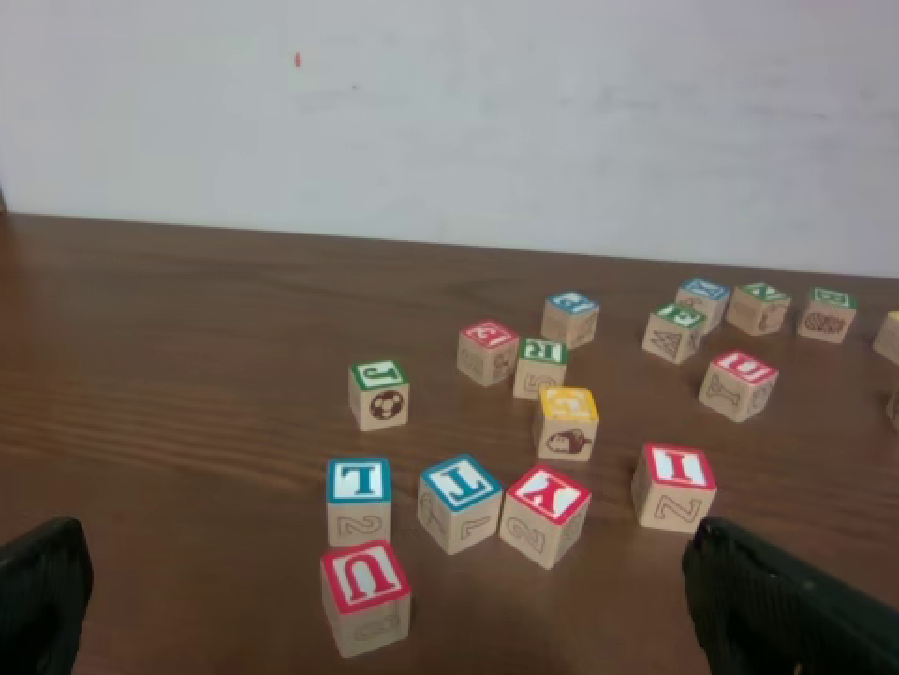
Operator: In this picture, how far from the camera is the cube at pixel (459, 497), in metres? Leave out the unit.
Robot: 0.284
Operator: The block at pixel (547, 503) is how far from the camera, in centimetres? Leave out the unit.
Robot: 28.3
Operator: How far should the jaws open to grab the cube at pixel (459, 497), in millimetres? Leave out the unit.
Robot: 42
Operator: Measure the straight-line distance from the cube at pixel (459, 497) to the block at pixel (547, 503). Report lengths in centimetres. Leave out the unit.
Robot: 4.1
